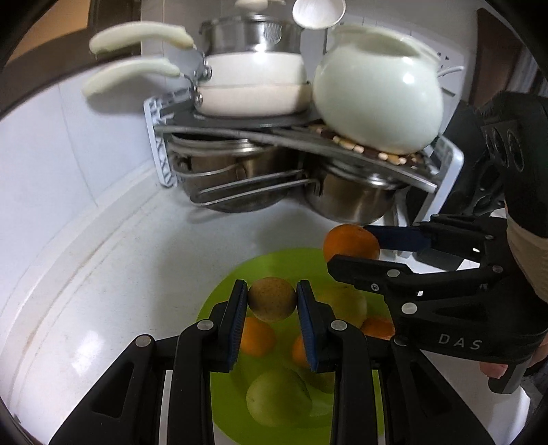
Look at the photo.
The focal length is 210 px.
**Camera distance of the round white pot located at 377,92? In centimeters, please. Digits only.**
13.6

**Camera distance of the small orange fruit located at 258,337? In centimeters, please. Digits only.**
15.5

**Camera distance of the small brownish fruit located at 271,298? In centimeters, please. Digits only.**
10.9

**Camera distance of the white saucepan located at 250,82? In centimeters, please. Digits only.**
19.4

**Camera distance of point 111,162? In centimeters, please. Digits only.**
23.5

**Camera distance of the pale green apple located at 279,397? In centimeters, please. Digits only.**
10.7

